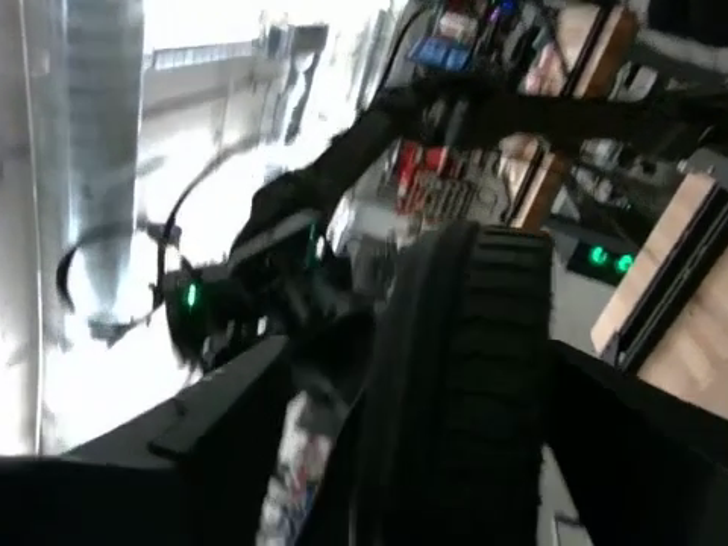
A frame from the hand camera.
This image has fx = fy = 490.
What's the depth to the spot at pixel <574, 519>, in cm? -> 47.6 cm
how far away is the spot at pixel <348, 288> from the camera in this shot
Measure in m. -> 0.306 m
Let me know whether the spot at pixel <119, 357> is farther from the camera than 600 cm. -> nope
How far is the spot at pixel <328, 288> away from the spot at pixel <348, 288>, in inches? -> 0.5 in
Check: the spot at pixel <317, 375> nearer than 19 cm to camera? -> nope
